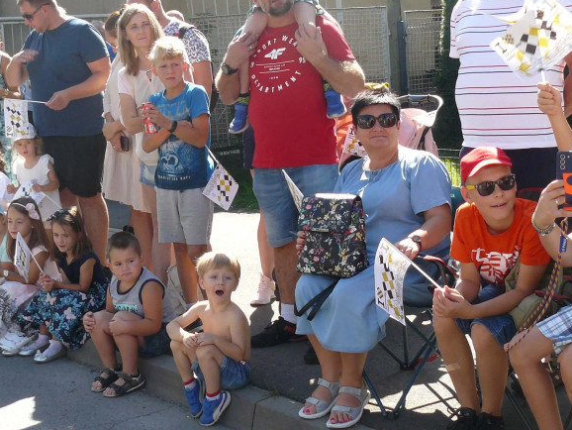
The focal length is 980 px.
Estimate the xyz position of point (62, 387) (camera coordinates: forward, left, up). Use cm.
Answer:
(585, 134, -104)

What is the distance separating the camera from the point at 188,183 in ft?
19.6

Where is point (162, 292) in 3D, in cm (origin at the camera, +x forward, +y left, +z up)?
(565, 72, -45)

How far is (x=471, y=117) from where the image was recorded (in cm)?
492

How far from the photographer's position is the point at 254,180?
5748 mm

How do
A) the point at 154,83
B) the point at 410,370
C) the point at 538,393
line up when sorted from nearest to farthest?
the point at 538,393 < the point at 410,370 < the point at 154,83

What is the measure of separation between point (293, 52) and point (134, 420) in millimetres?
2211

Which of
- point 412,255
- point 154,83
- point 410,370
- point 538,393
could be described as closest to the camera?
point 538,393

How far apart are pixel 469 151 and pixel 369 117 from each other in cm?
49

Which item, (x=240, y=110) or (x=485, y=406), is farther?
(x=240, y=110)

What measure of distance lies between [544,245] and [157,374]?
8.71ft

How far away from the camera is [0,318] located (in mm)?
6592

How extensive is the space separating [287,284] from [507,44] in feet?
8.03

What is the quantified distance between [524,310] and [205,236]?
2488 millimetres

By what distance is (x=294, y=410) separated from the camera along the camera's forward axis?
4747mm

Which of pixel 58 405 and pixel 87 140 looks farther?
pixel 87 140

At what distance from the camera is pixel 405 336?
5.10 metres

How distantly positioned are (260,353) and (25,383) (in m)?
1.51

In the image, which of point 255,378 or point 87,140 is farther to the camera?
point 87,140

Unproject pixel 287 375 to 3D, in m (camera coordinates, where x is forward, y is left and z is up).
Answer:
(5.28, -0.01, -0.85)

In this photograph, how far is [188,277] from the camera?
6244mm

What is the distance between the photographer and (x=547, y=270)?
414cm

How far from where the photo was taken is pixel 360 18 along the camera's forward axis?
14.8 meters
